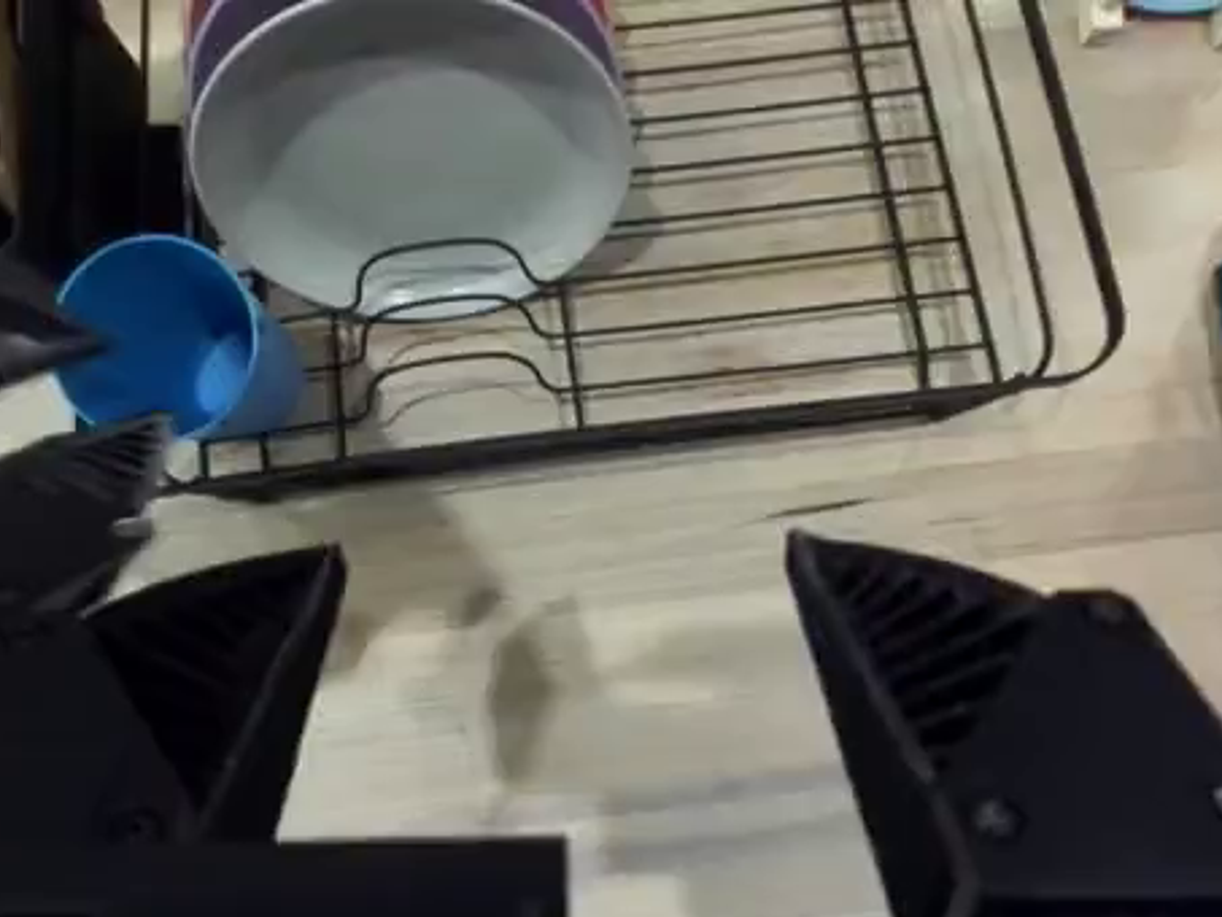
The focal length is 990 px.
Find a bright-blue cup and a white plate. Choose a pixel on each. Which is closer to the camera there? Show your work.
Bright-blue cup: pixel (200, 360), depth ≈ 44.0 cm
White plate: pixel (411, 122), depth ≈ 39.8 cm
Depths: 39.8 < 44.0
Closer to the camera: white plate
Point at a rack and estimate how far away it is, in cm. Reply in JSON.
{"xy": [805, 292], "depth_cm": 47.7}
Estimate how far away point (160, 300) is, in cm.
40.3
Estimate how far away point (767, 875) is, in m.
0.418
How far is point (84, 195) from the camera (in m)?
0.403
